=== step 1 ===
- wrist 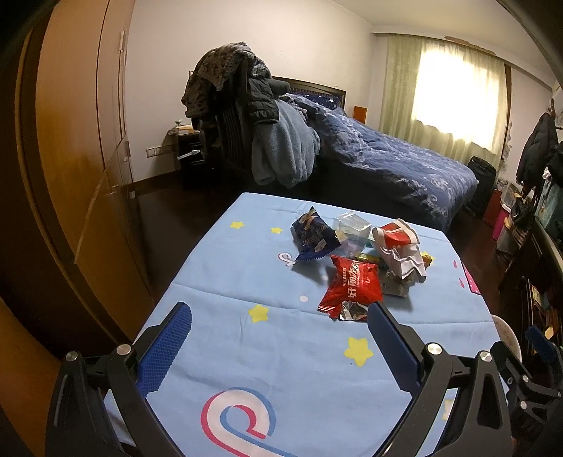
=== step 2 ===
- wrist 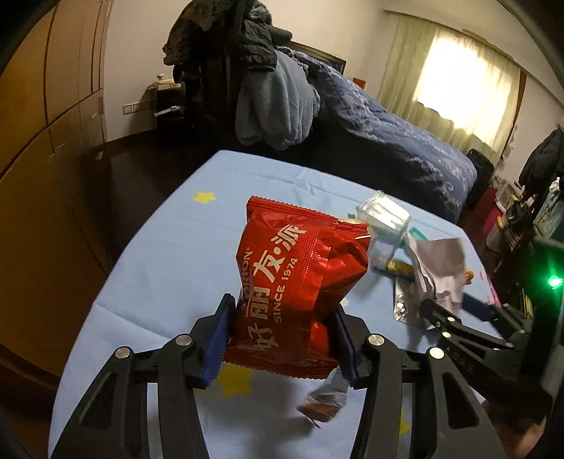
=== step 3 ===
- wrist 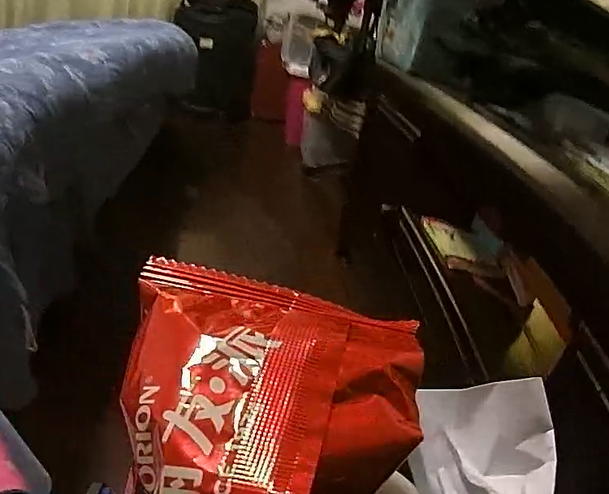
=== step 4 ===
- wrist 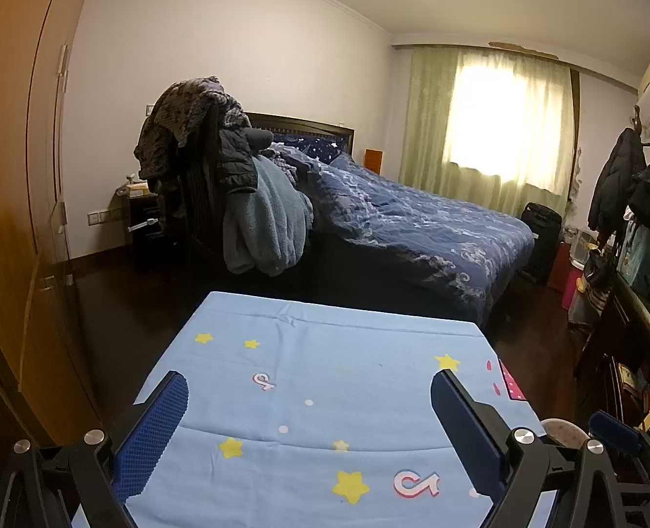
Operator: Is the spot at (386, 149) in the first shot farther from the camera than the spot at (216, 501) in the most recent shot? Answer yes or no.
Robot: Yes.
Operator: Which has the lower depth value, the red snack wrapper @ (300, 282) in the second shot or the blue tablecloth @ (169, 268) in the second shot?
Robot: The red snack wrapper.
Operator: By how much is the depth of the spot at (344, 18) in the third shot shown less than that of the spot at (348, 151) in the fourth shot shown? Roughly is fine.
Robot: 146 cm.
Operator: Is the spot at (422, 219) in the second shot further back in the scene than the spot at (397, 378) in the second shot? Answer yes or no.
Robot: Yes.
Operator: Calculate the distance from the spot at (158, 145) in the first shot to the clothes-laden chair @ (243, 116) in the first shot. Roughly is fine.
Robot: 150 cm.
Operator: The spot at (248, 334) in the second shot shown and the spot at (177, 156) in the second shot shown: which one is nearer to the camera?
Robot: The spot at (248, 334) in the second shot shown.
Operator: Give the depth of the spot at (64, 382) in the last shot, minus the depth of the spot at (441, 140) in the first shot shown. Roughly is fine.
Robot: -184 cm.
